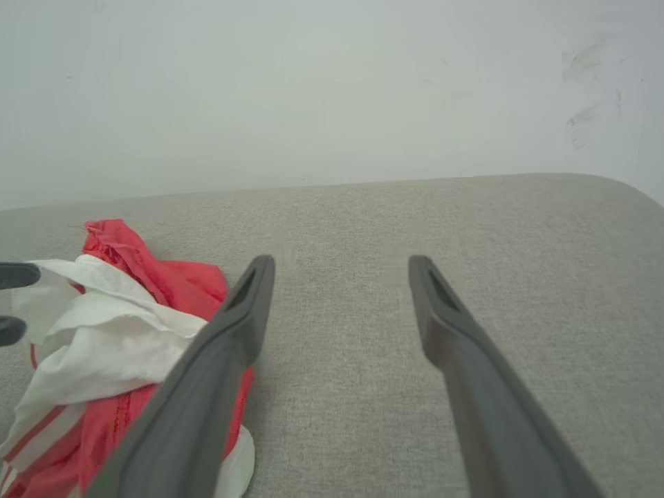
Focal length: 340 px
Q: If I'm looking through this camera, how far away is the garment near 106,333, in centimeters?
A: 15.8
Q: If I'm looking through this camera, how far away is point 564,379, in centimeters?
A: 20.5
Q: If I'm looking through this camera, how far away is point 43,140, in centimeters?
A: 62.5
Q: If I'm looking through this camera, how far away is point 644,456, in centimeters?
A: 16.8
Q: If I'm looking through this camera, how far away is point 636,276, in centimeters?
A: 26.5
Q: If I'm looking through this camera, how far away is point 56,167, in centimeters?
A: 66.0
